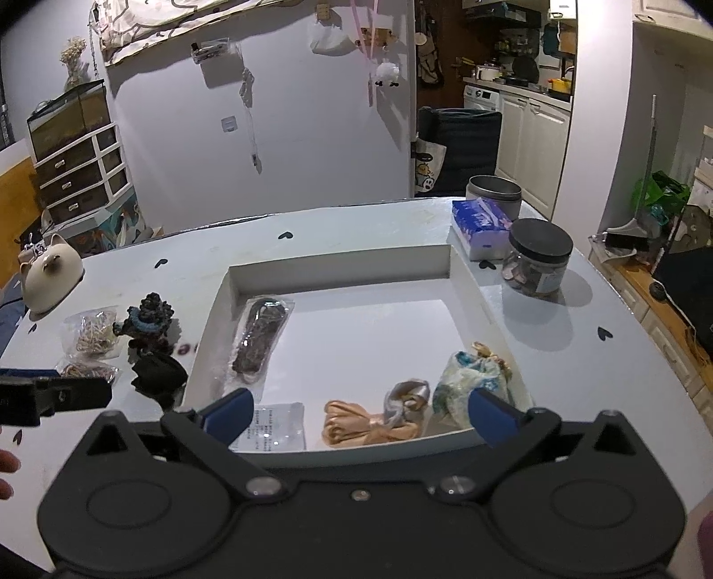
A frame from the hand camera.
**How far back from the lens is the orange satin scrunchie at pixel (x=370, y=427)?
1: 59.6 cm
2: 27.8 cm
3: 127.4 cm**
2: 27.8 cm

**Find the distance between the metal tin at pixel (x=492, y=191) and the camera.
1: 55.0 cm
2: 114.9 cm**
1: 55.0 cm

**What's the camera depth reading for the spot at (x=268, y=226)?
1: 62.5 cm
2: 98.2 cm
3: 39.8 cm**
1: 62.5 cm

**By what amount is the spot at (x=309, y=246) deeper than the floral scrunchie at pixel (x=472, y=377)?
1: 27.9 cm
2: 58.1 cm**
1: 27.9 cm

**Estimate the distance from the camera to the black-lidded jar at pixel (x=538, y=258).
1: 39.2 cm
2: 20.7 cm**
1: 39.2 cm

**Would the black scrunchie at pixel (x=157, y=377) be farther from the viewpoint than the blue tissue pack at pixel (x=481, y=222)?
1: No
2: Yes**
1: No

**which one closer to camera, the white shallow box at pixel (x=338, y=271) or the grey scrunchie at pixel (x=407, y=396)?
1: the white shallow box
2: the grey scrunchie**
2: the grey scrunchie

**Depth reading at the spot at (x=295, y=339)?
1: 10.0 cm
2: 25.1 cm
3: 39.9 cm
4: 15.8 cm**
3: 39.9 cm

